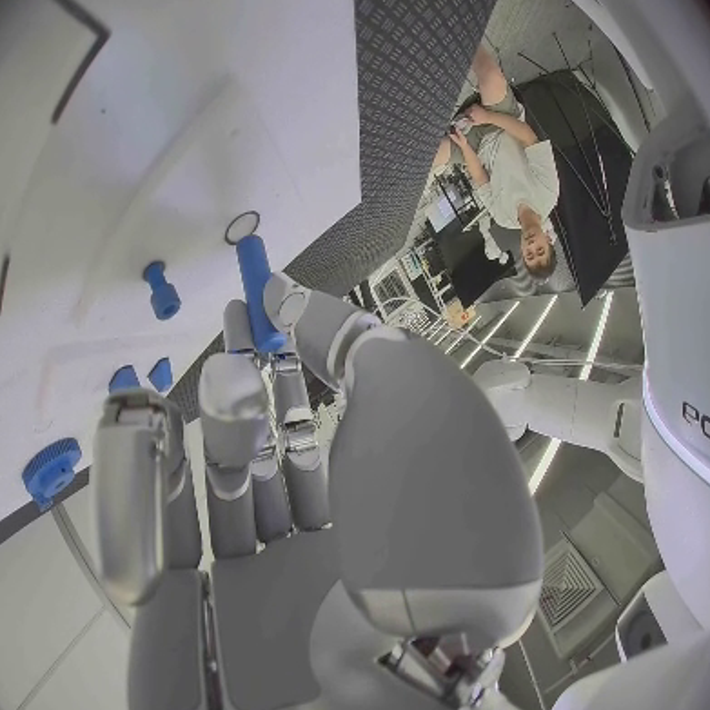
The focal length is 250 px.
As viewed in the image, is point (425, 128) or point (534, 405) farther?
point (534, 405)

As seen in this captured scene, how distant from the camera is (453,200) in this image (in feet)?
7.721

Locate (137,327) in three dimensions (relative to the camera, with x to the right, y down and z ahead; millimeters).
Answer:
(-128, -16, 109)

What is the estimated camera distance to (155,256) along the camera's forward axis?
87mm

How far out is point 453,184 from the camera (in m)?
2.322

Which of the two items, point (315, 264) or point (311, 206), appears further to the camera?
point (315, 264)

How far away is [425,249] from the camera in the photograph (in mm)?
2988

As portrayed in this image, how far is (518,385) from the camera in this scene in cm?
38.0

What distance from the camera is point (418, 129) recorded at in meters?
0.169

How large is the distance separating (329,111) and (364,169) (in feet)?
0.263

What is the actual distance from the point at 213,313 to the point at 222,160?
0.398ft

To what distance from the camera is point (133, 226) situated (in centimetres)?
6.6

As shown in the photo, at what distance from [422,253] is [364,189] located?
10.189ft

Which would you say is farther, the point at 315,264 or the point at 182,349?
the point at 315,264

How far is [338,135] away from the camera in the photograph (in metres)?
0.123

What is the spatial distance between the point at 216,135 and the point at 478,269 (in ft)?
10.756

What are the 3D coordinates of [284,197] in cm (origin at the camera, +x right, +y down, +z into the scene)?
(-4.1, -7.7, 13.4)

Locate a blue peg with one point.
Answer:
[253, 284]
